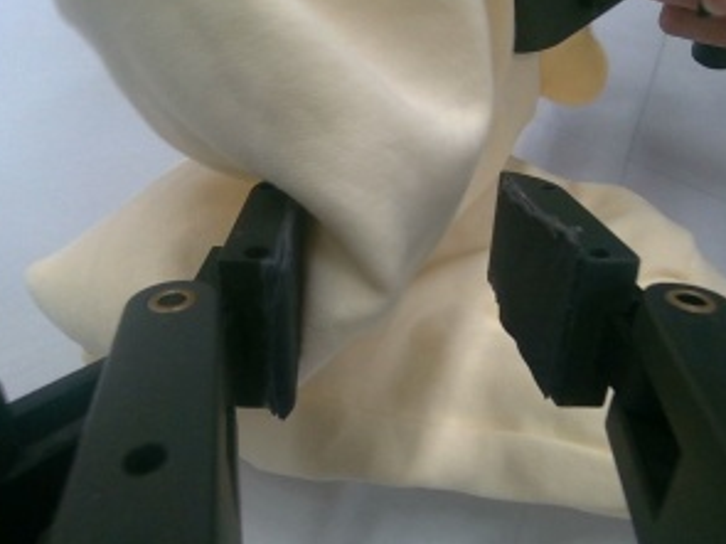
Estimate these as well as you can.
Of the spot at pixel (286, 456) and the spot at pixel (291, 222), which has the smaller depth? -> spot at pixel (291, 222)
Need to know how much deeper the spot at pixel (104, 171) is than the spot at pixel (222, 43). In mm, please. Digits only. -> 125
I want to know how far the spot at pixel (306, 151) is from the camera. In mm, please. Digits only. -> 90
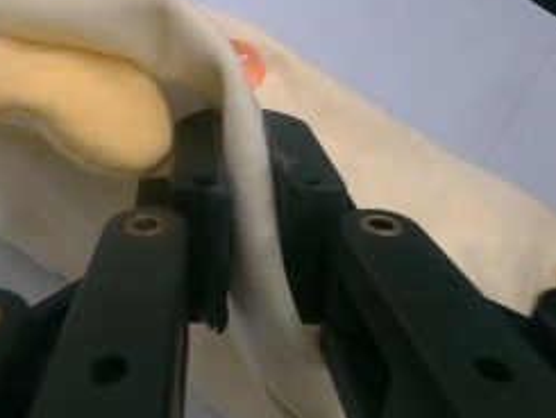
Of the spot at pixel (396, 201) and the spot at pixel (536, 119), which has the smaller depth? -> spot at pixel (396, 201)
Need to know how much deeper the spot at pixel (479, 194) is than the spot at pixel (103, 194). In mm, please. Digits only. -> 146
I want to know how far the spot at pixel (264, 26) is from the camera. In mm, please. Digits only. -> 300
